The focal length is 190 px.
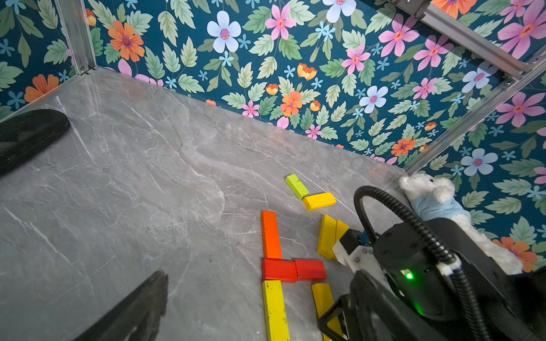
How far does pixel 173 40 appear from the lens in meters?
0.510

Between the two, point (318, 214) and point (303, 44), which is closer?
point (318, 214)

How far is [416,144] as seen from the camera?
29.67 inches

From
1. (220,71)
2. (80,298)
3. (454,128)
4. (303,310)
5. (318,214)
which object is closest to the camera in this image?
(80,298)

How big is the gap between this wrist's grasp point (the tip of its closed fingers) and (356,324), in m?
0.194

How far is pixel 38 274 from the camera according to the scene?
0.227 meters

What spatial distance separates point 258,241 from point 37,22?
2.091 feet

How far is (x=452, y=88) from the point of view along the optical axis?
609 mm

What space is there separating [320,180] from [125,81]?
0.592m

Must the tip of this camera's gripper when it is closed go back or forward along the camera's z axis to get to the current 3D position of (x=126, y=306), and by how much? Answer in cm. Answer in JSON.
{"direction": "back", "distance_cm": 2.6}

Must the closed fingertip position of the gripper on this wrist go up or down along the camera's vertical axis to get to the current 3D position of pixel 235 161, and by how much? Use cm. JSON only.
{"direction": "up", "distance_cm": 7.4}

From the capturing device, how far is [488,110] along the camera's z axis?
0.613 meters

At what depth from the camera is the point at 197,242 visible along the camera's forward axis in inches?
12.46

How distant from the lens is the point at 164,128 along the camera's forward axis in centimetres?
45.4

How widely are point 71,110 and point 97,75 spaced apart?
6.01 inches

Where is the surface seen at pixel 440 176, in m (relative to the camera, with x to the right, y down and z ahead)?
(0.693, 0.018, 0.748)

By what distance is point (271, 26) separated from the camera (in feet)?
1.625

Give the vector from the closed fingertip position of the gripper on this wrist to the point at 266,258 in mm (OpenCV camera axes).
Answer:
(5, 90, 236)

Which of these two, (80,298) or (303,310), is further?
(303,310)

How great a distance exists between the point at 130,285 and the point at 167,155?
0.235 m

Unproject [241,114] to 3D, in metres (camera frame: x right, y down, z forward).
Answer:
(-0.076, -0.183, 0.647)

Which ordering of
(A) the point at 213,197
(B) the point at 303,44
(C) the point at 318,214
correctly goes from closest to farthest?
(A) the point at 213,197 < (C) the point at 318,214 < (B) the point at 303,44

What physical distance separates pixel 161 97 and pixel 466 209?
1052mm

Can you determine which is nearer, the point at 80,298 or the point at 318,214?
the point at 80,298

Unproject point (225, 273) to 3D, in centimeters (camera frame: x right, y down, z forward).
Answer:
(-6.1, 15.1, 30.1)

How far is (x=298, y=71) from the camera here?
56.9 centimetres

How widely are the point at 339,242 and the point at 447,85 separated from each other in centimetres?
65.8
